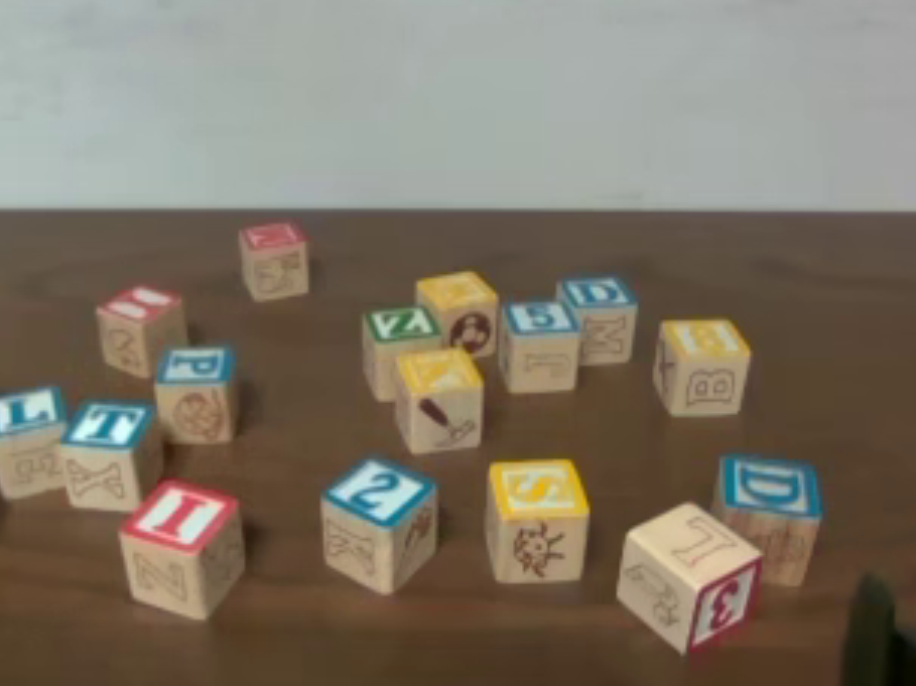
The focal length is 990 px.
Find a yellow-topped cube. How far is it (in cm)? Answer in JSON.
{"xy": [536, 512], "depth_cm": 32.1}
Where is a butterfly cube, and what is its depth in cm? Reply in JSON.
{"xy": [382, 500], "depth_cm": 32.8}
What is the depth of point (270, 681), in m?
0.304
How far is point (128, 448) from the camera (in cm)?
35.8
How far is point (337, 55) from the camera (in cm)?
57.2
